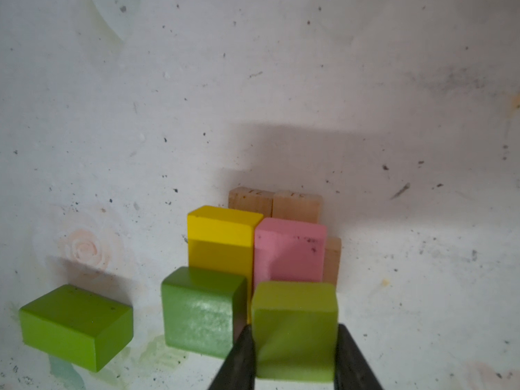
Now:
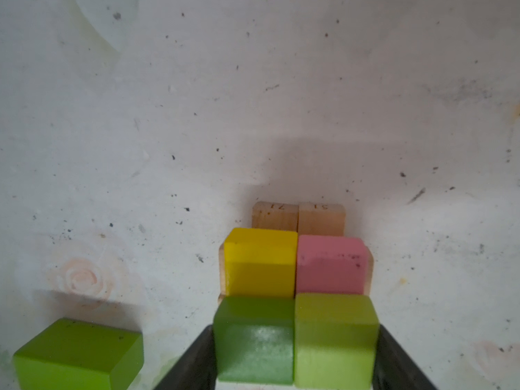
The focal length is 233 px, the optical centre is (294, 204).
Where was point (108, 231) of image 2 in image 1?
[108, 206]
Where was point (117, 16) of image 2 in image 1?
[123, 9]
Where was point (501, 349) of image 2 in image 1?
[498, 375]
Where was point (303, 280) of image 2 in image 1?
[260, 259]
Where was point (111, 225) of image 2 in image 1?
[110, 200]
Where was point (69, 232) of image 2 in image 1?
[77, 204]
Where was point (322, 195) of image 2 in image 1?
[302, 184]
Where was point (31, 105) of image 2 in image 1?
[52, 88]
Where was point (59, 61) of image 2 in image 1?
[75, 49]
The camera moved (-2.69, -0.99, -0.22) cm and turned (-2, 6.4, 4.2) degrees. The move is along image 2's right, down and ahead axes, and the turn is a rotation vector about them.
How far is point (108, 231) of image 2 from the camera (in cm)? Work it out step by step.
Same point in image 1: (108, 206)
Lens distortion: small
Without the rotation = (108, 206) rotated by (2, -6.4, -4.2) degrees = (62, 214)
Disparity in x = 62 − 108 = -46 px
Pixels from centre = 62 − 294 = -232 px
Depth = (focal length × move right − pixels from centre × move ahead) ÷ disparity = (233 × (-2.69) − (-232) × (-0.22)) ÷ (-46) = (-626.77 − 51.04) ÷ (-46) = -677.81 ÷ (-46) = 14.7 cm
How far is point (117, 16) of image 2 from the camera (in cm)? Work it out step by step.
Same point in image 1: (123, 9)
Lens distortion: small, but non-square pixels can throw off triangulation
Depth ≈ 11.4 cm
